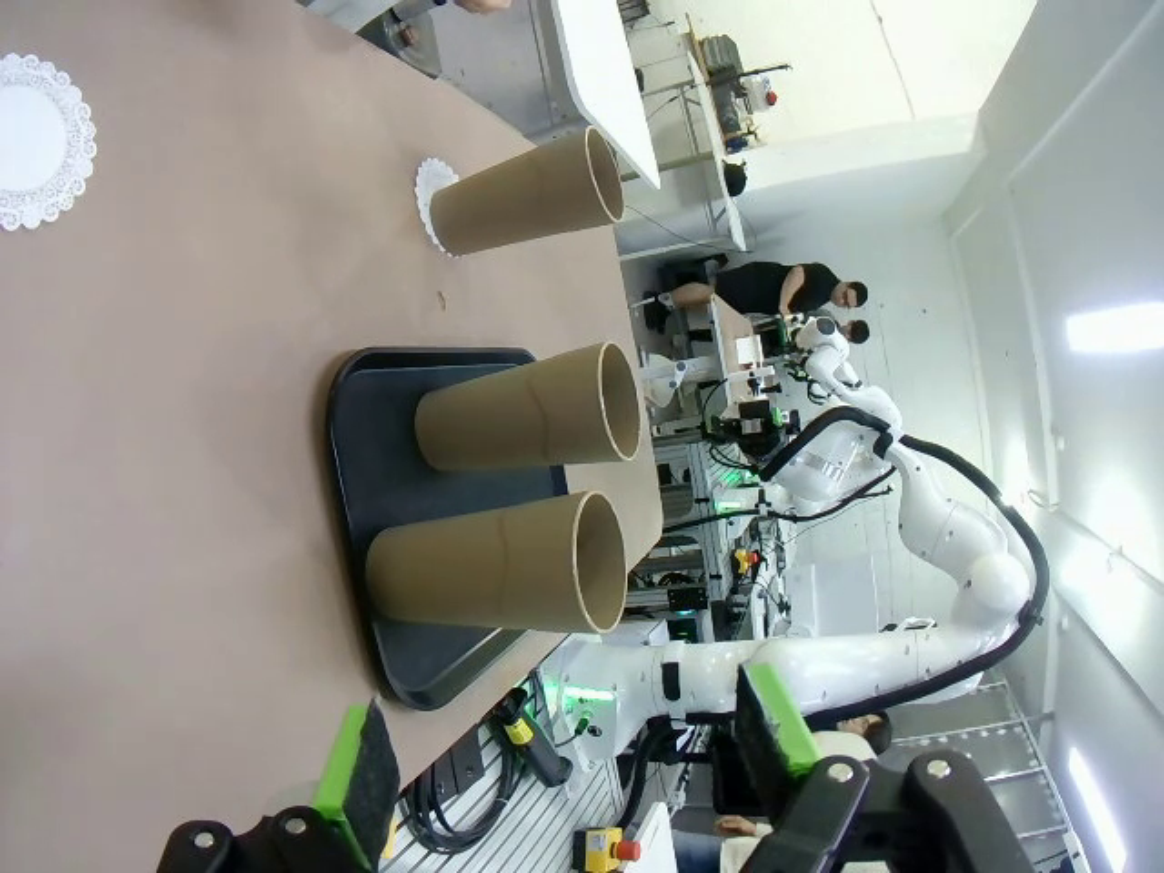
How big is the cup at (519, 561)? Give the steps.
Physical span: about 16.8 cm
Opposite edges: (368, 561), (622, 561)
Span in the image = 622 - 368 = 254 px
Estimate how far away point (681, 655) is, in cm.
90.6
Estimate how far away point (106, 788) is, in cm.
22.4
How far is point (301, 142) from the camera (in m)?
0.395
